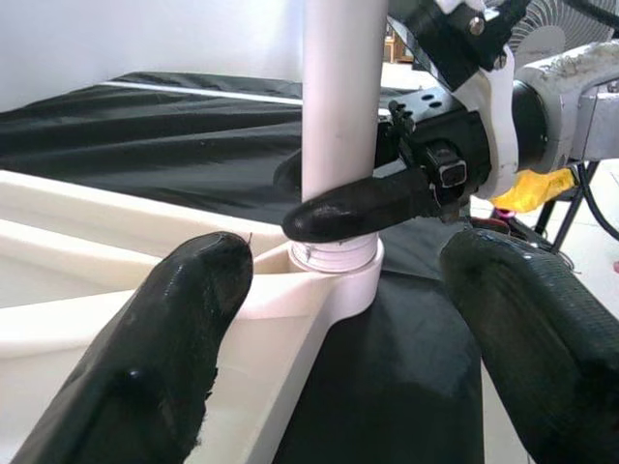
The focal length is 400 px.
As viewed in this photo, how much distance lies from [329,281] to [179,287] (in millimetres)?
175

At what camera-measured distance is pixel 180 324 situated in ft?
0.21

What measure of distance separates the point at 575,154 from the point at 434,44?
10.5 cm

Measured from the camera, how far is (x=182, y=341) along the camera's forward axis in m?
0.06

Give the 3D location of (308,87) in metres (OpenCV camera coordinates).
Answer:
(-0.002, -0.069, 0.184)

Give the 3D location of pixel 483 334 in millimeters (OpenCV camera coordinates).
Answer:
(36, 21, 82)

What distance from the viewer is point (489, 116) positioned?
0.17 meters

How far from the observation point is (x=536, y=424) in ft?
0.21

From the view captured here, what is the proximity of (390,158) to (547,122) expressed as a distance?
0.08m

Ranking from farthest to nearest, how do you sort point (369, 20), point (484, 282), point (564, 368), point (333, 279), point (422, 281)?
point (422, 281) > point (333, 279) > point (369, 20) > point (484, 282) > point (564, 368)

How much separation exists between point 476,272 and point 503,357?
1.8 centimetres

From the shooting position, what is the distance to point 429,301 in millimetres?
300

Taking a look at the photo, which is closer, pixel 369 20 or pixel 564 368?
pixel 564 368

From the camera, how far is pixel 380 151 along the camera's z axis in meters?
0.21

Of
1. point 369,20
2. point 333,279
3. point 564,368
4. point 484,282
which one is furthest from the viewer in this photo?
point 333,279

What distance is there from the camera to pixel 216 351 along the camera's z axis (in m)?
0.08

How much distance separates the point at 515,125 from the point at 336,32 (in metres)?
0.10

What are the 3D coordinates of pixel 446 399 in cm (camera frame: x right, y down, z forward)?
(7.9, 9.9, 23.0)

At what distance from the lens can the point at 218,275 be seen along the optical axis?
0.273ft

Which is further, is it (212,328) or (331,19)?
(331,19)

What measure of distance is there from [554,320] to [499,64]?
128 mm

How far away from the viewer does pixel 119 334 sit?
61mm

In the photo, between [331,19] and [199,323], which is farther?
[331,19]
